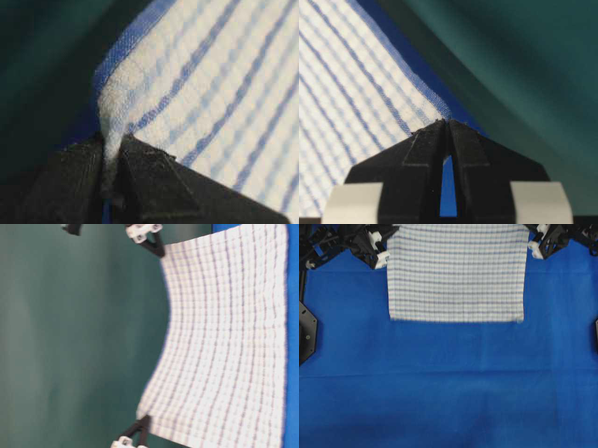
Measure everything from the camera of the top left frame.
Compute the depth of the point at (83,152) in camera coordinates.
14.0 cm
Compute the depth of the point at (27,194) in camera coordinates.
10.4 cm
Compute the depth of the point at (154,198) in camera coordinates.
10.4 cm
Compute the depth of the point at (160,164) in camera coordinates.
12.6 cm
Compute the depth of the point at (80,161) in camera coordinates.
12.7 cm
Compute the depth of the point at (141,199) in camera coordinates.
10.4 cm
